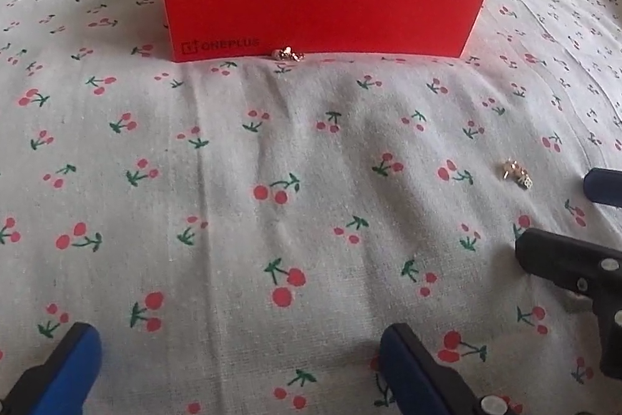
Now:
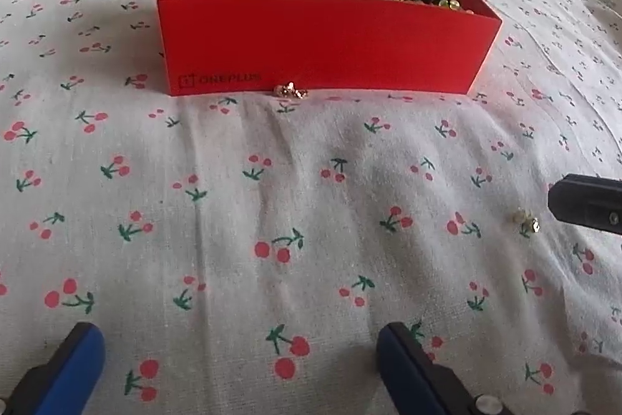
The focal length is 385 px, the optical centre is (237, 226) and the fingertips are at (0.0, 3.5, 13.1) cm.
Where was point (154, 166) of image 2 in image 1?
[159, 120]
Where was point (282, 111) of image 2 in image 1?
[279, 71]
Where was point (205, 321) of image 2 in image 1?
[207, 254]
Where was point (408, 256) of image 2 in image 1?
[400, 198]
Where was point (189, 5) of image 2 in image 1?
out of view
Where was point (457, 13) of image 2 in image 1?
out of view
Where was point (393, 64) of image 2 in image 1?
[386, 29]
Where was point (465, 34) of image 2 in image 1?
out of view
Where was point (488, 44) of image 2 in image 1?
[477, 8]
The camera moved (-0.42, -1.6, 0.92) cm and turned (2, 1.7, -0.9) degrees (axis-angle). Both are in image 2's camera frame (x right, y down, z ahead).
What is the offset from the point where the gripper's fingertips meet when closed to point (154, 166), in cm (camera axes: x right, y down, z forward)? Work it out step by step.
Same point in image 1: (159, 120)
Lens distortion: small
Without the rotation = (159, 120) rotated by (-2, -1.7, 0.9) degrees = (149, 132)
Disparity in y = 132 - 166 = -34 px
Pixels from centre = 132 - 226 = -94 px
Depth = (focal length * move down - pixels from centre * move ahead) / disparity = (385 * (-1.6) - (-94) * 0.92) / (-34) = (-616 - (-86.48)) / (-34) = -529.52 / (-34) = 15.6 cm
Right of the camera = (x - centre x) * depth / focal length = (154 - 237) * 15.6 / 385 = -3.4 cm
Down from the camera = (y - centre y) * depth / focal length = (166 - 226) * 15.6 / 385 = -2.4 cm
From the fingertips = (right, down, depth) - fingertips = (-3.4, -2.4, 15.6) - (0.0, 3.5, 13.1) = (-3.4, -5.9, 2.5) cm
Between the fingers? no
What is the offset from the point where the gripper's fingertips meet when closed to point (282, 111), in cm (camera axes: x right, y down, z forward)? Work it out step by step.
Same point in image 1: (279, 71)
Lens distortion: too large to triangulate
Estimated depth ~ 17.1 cm
Right of the camera ~ 2.1 cm
Down from the camera ~ -5.3 cm
From the fingertips = (right, down, depth) - fingertips = (2.1, -5.3, 17.1) - (0.0, 3.5, 13.1) = (2.1, -8.8, 4.0) cm
Between the fingers? no
